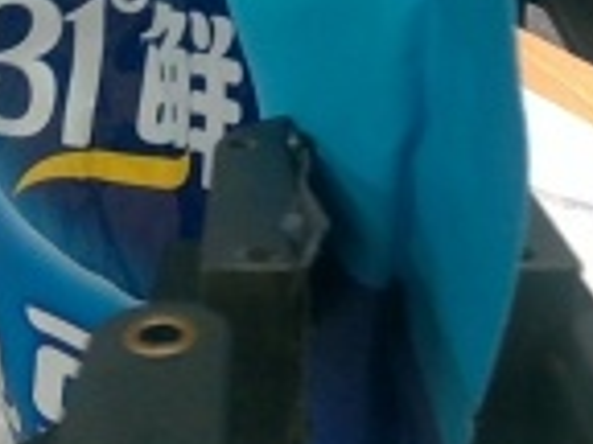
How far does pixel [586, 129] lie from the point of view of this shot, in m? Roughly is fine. about 0.44 m
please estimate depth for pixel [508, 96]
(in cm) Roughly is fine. about 7 cm
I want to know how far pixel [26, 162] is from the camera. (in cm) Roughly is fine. about 14 cm
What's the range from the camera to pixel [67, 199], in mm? about 143 mm
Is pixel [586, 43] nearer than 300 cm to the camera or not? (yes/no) yes
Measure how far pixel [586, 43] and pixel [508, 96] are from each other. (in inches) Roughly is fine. about 56 in
